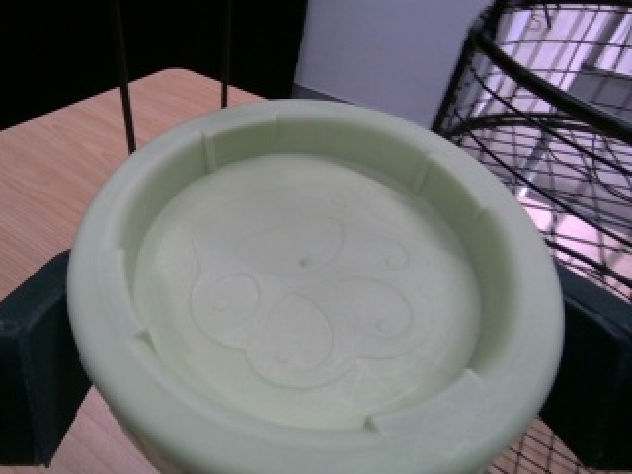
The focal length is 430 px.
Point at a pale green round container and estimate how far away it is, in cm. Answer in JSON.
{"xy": [316, 297], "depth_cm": 7.3}
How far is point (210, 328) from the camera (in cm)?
7.0
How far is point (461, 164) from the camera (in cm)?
8.1
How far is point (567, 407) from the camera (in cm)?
6.8
